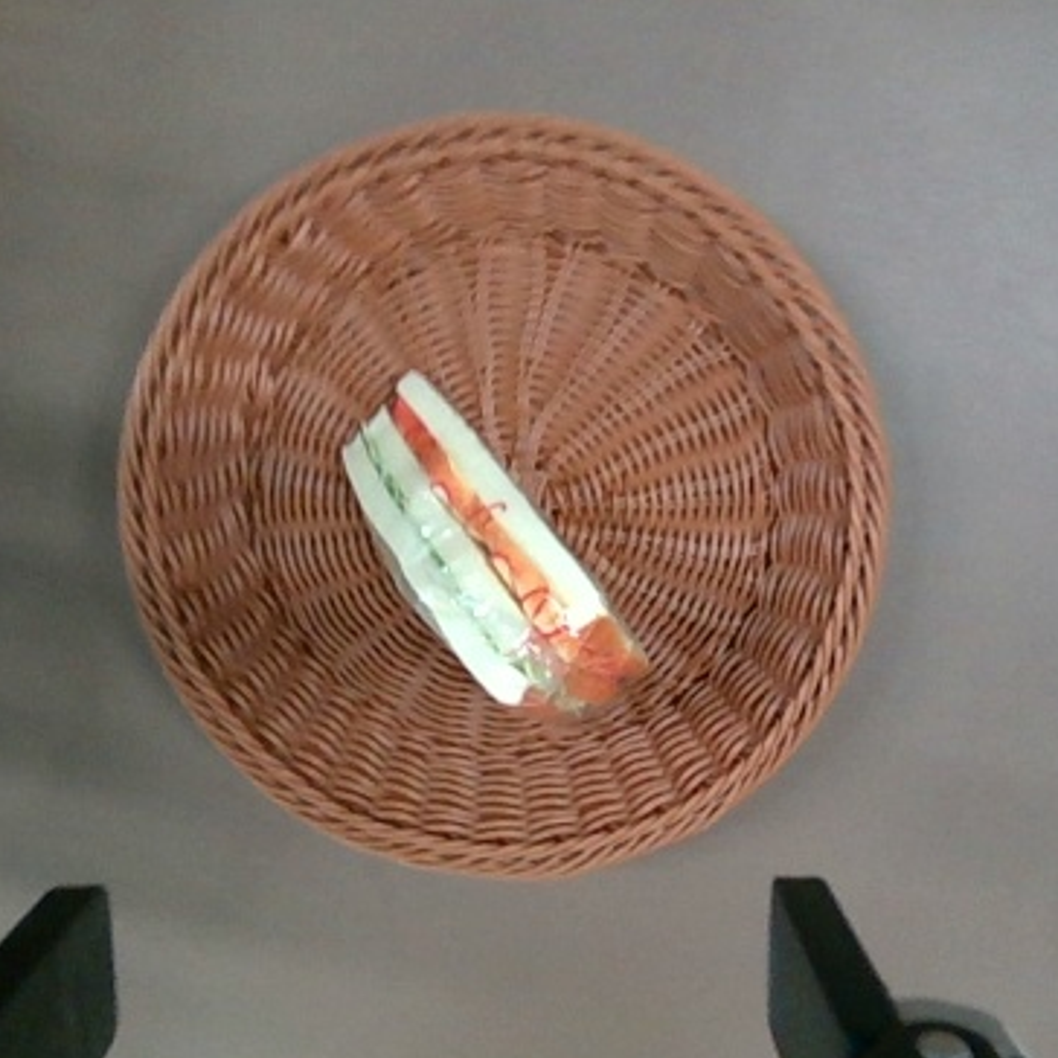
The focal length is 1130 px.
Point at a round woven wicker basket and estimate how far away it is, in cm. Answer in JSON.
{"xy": [626, 332], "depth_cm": 45.2}
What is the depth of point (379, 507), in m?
0.421
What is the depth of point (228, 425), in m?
0.458
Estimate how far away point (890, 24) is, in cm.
43.9
